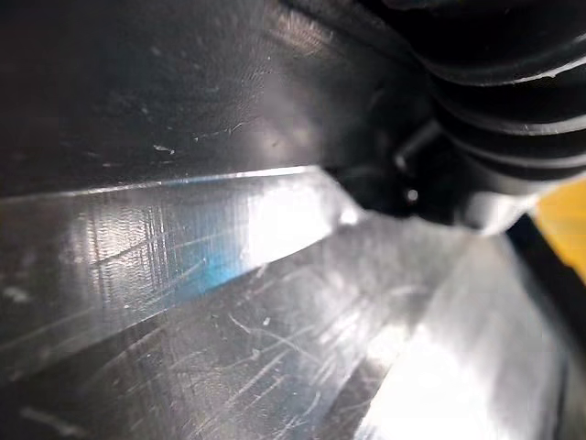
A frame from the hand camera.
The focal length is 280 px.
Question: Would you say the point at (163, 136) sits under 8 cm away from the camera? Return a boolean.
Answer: true

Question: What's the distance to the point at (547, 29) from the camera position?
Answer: around 4.3 cm

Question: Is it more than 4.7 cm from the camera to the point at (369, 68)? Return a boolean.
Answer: true

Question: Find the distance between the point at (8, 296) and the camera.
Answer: around 4.4 cm

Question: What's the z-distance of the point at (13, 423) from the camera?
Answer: around 4.0 cm

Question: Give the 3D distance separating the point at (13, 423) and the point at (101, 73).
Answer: around 5.5 cm

